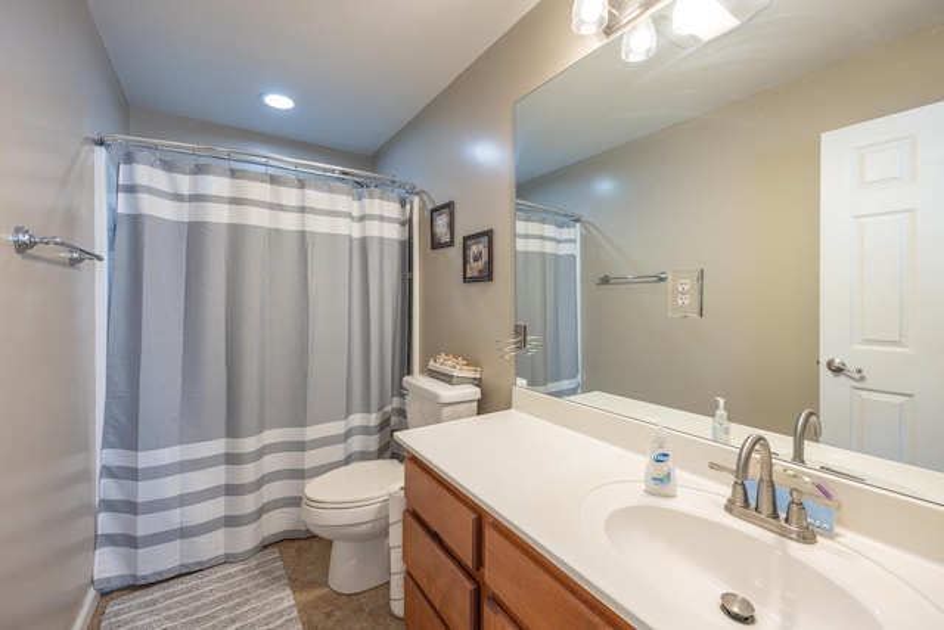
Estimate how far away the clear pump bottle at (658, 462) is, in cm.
88.8
